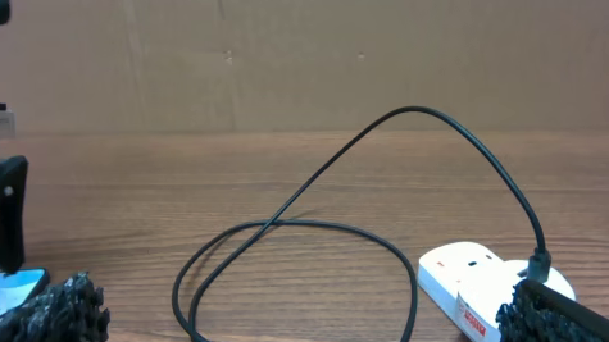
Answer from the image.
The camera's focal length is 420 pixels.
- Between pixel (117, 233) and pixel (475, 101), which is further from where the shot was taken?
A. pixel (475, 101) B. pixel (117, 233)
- A
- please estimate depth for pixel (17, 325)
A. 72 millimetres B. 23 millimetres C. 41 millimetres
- A
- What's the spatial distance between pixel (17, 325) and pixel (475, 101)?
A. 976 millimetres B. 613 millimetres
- B
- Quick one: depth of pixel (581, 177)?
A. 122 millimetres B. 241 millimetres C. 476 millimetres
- C
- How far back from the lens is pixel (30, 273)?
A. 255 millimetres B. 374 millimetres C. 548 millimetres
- B
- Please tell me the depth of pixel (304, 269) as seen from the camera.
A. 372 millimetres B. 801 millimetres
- A
